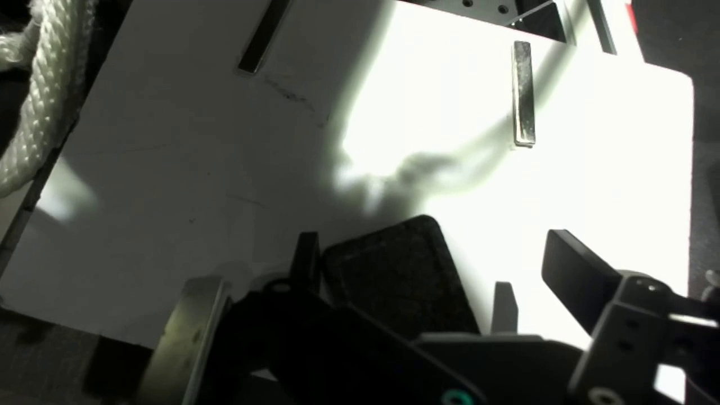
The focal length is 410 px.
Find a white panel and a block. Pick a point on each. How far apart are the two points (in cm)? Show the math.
White panel: pixel (169, 186), depth ≈ 18.9 cm
Block: pixel (405, 287), depth ≈ 17.6 cm
Offset across the image ≈ 11.5 cm
Depth offset = 18.9 - 17.6 = 1.3 cm
Straight-line distance = √(offset across the image² + depth offset²) = √(11.5² + 1.3²) = 11.6 cm
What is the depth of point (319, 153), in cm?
19.8
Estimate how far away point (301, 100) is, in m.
0.205
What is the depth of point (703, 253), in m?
0.258
